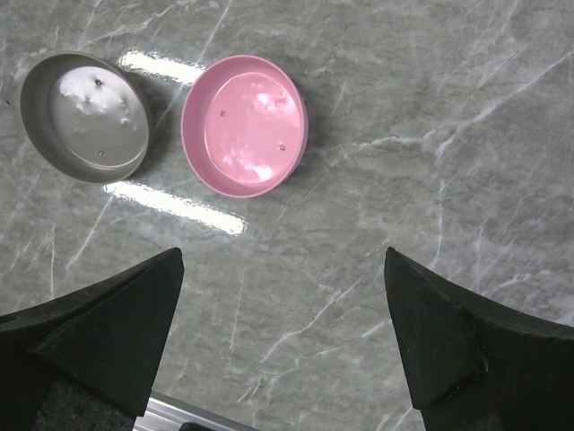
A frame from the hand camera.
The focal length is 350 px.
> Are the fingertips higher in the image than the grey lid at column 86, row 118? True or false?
false
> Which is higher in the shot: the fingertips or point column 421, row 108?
point column 421, row 108
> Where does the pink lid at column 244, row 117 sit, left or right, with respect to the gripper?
left
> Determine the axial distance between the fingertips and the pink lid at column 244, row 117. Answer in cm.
17.7 centimeters
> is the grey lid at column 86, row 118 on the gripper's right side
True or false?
false
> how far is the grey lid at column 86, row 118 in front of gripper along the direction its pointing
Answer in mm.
191 millimeters
